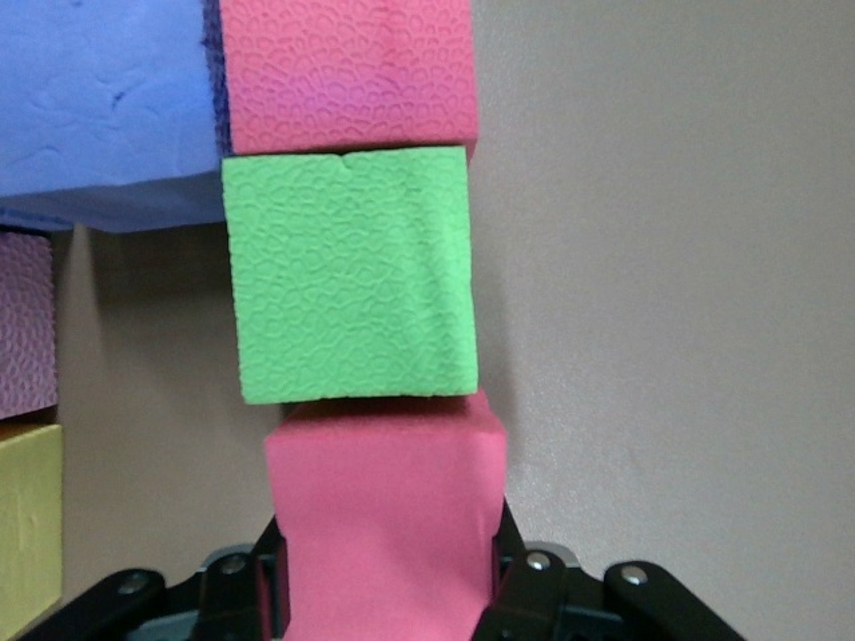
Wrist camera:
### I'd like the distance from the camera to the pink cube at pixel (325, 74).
It's about 5 in away.

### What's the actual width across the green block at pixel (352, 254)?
My estimate is 2 in.

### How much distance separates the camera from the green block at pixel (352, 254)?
5 in or so.

